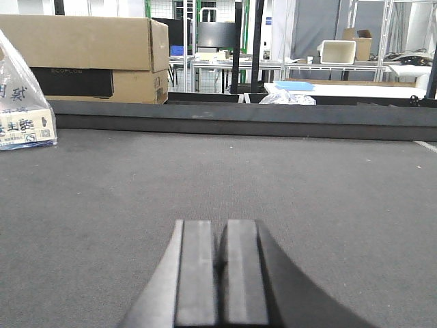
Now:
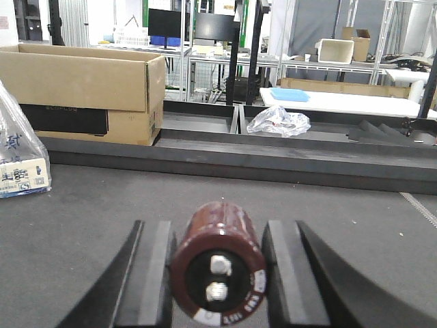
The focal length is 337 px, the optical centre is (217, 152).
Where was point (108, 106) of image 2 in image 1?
[113, 66]
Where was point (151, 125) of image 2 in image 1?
[156, 88]
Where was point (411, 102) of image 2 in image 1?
[417, 89]
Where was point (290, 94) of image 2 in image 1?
[295, 85]
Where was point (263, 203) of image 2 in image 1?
[273, 150]
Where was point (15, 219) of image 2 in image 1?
[20, 162]
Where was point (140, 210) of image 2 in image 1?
[147, 155]
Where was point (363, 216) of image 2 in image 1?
[378, 157]
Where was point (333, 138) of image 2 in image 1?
hidden
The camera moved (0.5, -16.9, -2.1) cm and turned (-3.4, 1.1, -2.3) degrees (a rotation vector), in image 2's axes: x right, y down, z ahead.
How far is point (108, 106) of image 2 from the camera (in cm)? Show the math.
Match in image 1: (113, 66)
Lens distortion: small
Corrected for the turn = (113, 66) rotated by (3.4, -1.1, 2.3) degrees = (108, 39)
Disparity in y = 39 − 106 = -67 px
Pixels from centre = 39 − 152 = -113 px
Depth = (focal length × move down − pixels from centre × move ahead) ÷ disparity = (337 × (-16.9) − (-113) × (-2.1)) ÷ (-67) = (-5695.3 − 237.3) ÷ (-67) = -5932.6 ÷ (-67) = 88.5 cm
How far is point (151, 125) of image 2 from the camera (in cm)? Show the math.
Match in image 1: (156, 88)
Lens distortion: small
Corrected for the turn = (156, 88) rotated by (3.4, -1.1, 2.3) degrees = (151, 64)
Disparity in y = 64 − 125 = -61 px
Pixels from centre = 64 − 152 = -88 px
Depth = (focal length × move down − pixels from centre × move ahead) ÷ disparity = (337 × (-16.9) − (-88) × (-2.1)) ÷ (-61) = (-5695.3 − 184.8) ÷ (-61) = -5880.1 ÷ (-61) = 96.4 cm
